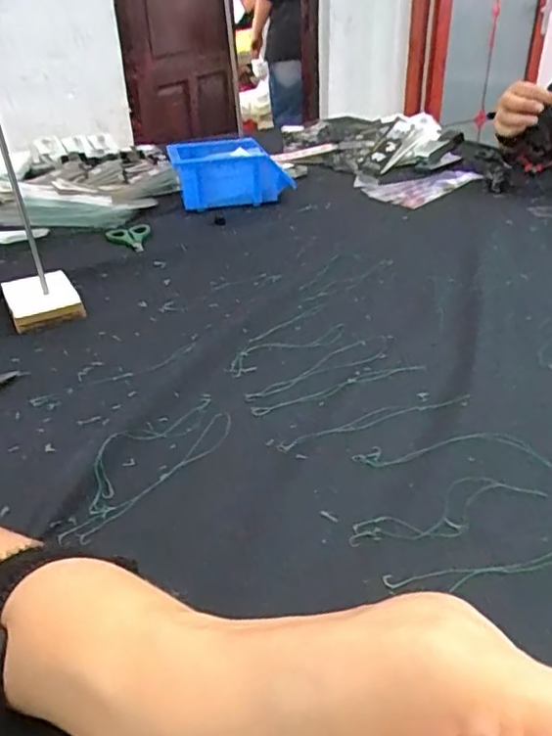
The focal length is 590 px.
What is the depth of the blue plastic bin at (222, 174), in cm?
94.0
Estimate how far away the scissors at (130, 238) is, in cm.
80.9
